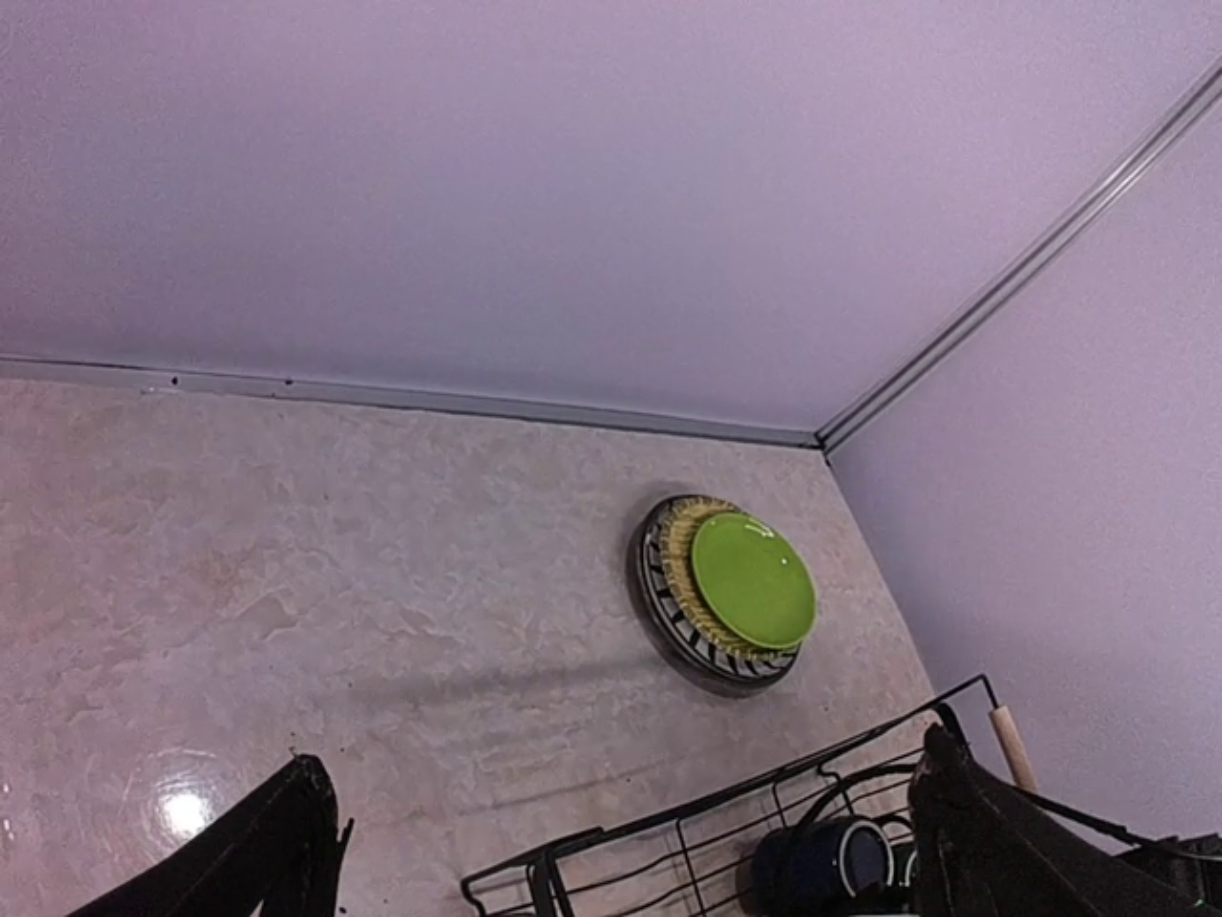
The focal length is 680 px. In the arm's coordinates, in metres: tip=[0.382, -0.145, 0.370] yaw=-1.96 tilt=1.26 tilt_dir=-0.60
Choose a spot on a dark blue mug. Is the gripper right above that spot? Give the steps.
Dark blue mug: at (812, 870)
Where the gripper would land: (297, 893)
Error right in the picture ≈ 0.344 m
Error up in the picture ≈ 0.035 m
Picture right, in the arm's axes = (cos(yaw), sin(yaw)) = (cos(-1.96), sin(-1.96)) = (-0.379, -0.925)
Picture up, in the arm's axes = (-sin(yaw), cos(yaw)) = (0.925, -0.379)
Move = error right × picture right + error up × picture up = 0.344 × (-0.379, -0.925) + 0.035 × (0.925, -0.379) = (-0.098, -0.331) m
Target = tip + move = (0.382, -0.145) + (-0.098, -0.331) = (0.284, -0.476) m
Length of the move = √((-0.098)² + (-0.331)²) = 0.345 m
Lined up (within 0.02 m)? 0.345 ≥ 0.02, so no
